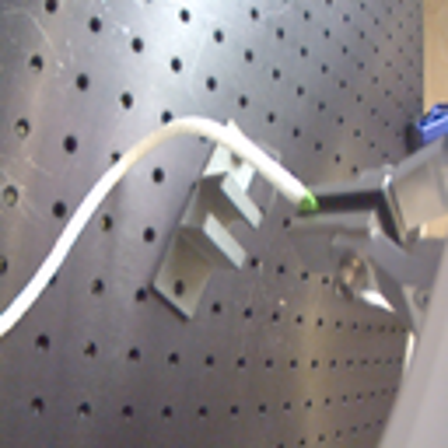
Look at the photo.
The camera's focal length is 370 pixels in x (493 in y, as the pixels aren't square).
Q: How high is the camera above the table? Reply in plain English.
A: It's 17.9 cm up.
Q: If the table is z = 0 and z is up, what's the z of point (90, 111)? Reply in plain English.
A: Its height is 0.0 cm.
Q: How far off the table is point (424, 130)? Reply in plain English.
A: Its height is 1.7 cm.
